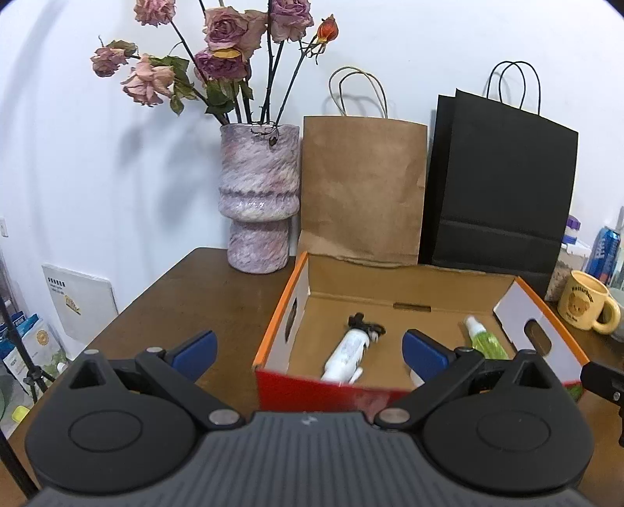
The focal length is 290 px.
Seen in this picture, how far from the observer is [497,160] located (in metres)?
0.352

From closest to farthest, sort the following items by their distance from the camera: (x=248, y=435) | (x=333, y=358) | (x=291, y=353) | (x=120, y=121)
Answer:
(x=248, y=435) < (x=333, y=358) < (x=291, y=353) < (x=120, y=121)

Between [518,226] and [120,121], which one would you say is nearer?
[518,226]

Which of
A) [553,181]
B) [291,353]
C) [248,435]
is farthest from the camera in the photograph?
[553,181]

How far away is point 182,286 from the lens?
1.401 ft

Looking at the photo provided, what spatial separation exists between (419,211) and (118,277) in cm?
76.4

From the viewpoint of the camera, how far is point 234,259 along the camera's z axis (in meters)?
0.481

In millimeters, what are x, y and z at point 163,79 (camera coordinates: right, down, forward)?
(-191, -235, 288)

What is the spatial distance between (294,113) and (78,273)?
2.667ft

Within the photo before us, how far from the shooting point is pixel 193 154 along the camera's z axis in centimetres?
52.8

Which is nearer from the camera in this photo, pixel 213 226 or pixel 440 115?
pixel 440 115

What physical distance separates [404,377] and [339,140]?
1.172 ft

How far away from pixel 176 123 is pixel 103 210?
321 millimetres

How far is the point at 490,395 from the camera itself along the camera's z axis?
0.060 meters

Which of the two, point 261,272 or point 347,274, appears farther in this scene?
point 261,272

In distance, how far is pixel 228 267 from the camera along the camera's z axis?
0.495 meters

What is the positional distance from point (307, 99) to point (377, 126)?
0.141m

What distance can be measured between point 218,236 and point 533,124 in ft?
2.055

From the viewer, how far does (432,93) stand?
41.9 centimetres

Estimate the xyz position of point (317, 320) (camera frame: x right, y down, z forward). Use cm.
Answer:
(0.9, 7.7, 37.0)

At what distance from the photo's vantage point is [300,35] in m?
0.280

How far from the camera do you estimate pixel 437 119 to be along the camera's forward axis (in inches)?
16.32

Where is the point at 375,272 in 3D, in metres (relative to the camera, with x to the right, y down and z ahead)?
(0.090, 0.016, 0.395)
